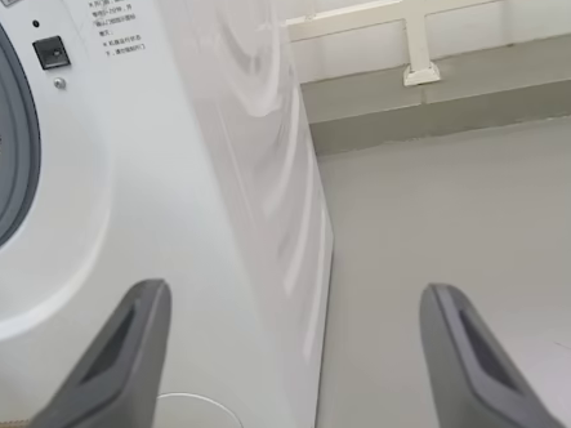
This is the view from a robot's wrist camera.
Q1. How far is the surface at 526,143 from me, looking through this camera? Give it in millimetres.
A1. 1111 millimetres

Q2. How far is the surface at 405,102 from me, looking through this camera? Give it in millimetres.
A2. 1206 millimetres

Q3. How far is the surface at 139,206 from me, looking through this camera? Give it in millimetres.
A3. 486 millimetres

Q4. How far is the surface at 13,396 from me, looking through this camera? Give it in millimetres.
A4. 626 millimetres

Q5. How far is the surface at 482,163 from me, looking through this camera? Give it in millimetres.
A5. 1091 millimetres

Q6. How far is the surface at 205,366 from me, looking through this camera? Give it in millimetres.
A6. 570 millimetres

Q7. What is the Euclidean distance between the surface at 405,102 and the surface at 13,396? Give it in millimetres.
A7. 856 millimetres

